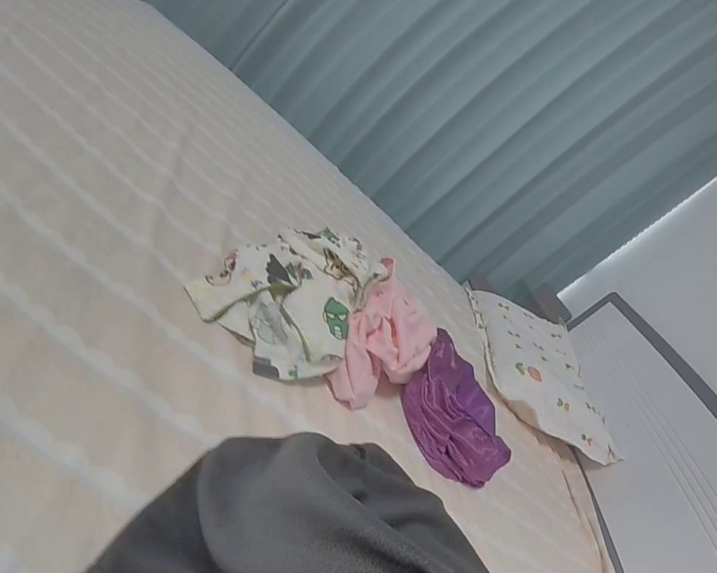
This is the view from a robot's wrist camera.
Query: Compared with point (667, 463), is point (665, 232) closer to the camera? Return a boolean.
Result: False
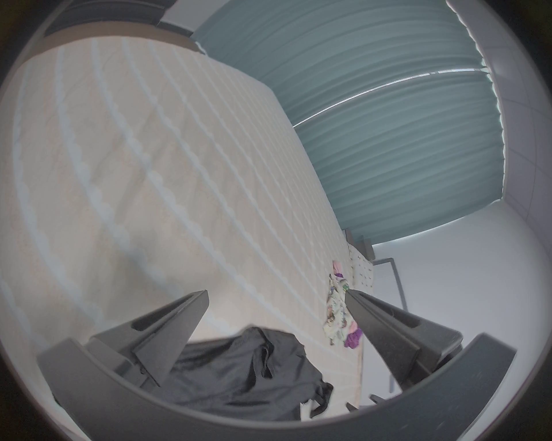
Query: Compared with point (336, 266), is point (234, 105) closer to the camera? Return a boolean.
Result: True
